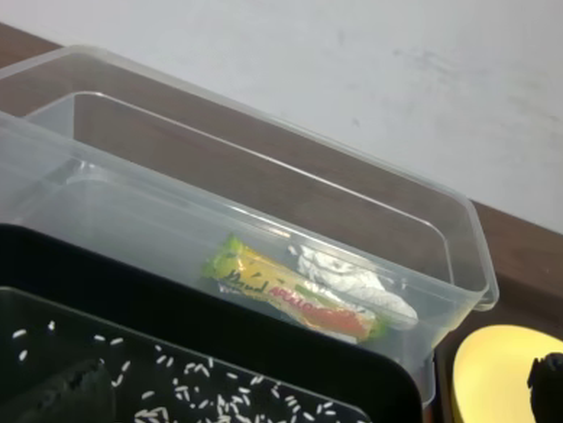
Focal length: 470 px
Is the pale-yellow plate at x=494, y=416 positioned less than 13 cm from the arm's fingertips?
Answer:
no
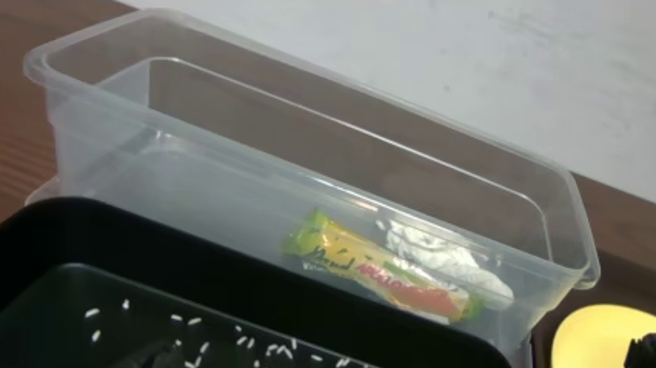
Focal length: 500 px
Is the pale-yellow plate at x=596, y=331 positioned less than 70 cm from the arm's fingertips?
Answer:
yes
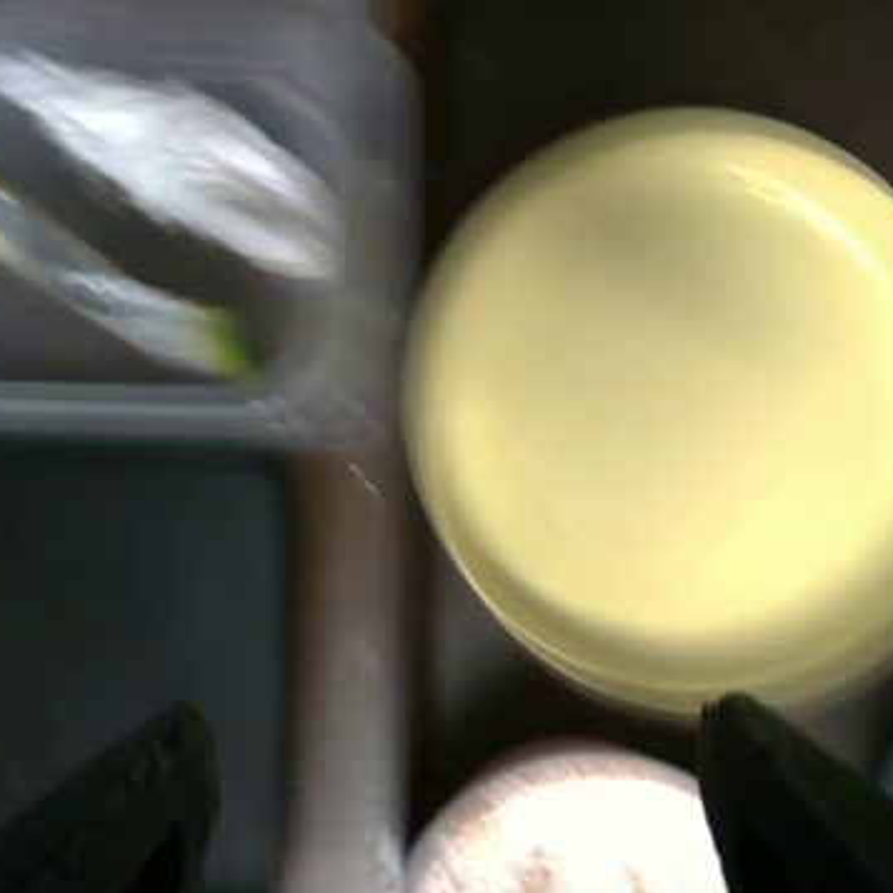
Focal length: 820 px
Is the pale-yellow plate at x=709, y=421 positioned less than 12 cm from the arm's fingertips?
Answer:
no
